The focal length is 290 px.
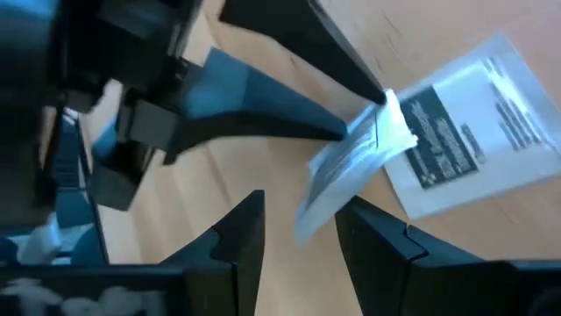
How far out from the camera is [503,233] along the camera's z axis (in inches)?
3.83

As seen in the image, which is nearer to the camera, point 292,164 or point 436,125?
point 436,125

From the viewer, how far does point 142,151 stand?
0.122 metres

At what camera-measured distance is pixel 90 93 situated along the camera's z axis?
89 millimetres

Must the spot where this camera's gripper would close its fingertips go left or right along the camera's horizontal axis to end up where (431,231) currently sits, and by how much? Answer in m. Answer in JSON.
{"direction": "right", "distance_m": 0.049}

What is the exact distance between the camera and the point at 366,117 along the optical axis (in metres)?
0.122

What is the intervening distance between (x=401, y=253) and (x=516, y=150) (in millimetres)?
67

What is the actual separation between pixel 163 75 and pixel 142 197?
184 mm

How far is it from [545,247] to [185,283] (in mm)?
113

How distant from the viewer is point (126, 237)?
10.31 inches

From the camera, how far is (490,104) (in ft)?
0.331

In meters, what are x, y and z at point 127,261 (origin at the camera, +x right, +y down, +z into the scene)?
(-0.139, 0.096, 0.260)

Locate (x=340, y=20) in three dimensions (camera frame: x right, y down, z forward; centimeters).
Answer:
(3.0, -6.6, 13.9)

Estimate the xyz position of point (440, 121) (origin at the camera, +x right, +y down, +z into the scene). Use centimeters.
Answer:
(6.2, -1.3, 11.0)

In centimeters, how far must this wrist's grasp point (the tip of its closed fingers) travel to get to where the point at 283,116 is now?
3.8

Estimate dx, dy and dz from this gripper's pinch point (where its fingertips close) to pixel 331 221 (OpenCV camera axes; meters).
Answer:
(0.015, 0.013, 0.028)

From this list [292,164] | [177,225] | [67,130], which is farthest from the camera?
[67,130]

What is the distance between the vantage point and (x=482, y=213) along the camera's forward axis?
0.101m

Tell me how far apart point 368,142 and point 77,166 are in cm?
37.1

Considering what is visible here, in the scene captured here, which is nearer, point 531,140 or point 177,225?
point 531,140

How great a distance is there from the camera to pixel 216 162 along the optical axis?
19.0 centimetres

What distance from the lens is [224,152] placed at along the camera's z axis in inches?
7.32

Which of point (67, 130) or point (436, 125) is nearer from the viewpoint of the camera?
point (436, 125)

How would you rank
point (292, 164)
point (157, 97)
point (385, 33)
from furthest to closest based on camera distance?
1. point (292, 164)
2. point (385, 33)
3. point (157, 97)

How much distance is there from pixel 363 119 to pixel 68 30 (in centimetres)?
10.5

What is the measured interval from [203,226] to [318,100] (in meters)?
0.116

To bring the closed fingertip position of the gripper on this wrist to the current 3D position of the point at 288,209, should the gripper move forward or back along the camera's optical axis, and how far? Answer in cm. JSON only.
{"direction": "forward", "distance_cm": 4.4}
